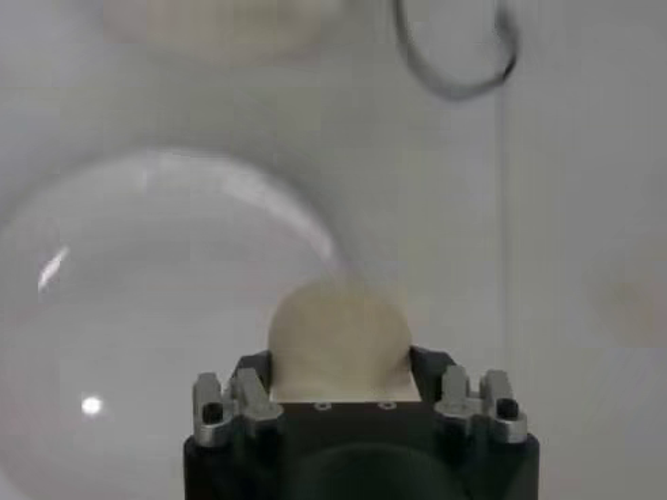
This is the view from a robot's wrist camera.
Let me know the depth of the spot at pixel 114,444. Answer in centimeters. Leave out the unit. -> 36
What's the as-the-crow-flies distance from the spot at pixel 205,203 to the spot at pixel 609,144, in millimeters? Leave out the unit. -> 526
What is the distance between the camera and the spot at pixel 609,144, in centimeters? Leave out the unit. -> 59
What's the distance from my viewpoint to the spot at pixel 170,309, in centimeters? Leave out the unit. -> 38
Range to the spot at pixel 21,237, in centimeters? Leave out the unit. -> 33
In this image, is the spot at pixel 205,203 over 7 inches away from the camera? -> yes
